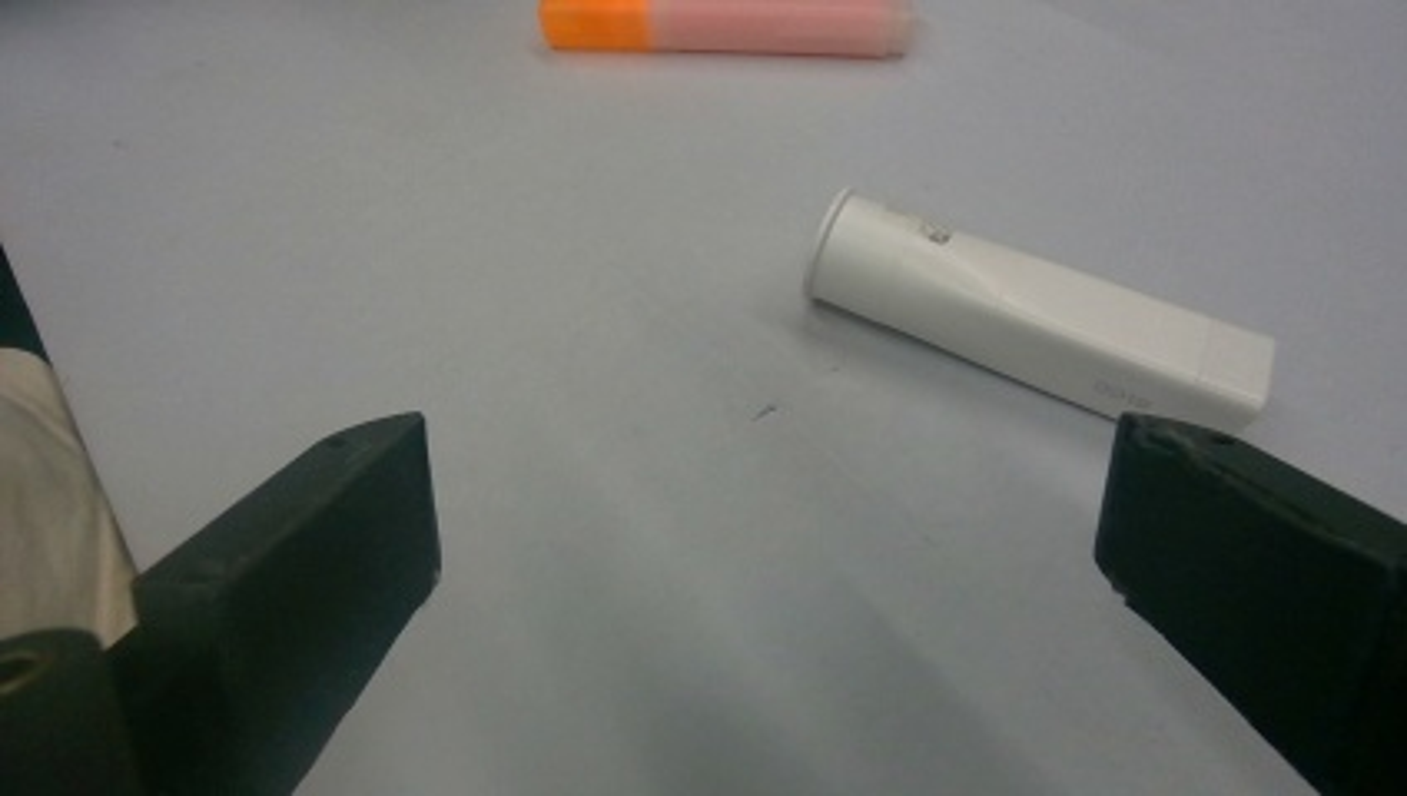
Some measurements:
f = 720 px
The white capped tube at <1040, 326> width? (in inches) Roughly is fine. Looks like 1 in.
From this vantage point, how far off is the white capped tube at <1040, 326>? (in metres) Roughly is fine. Looks like 0.14 m.
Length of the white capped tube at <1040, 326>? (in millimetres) 87 mm end to end.
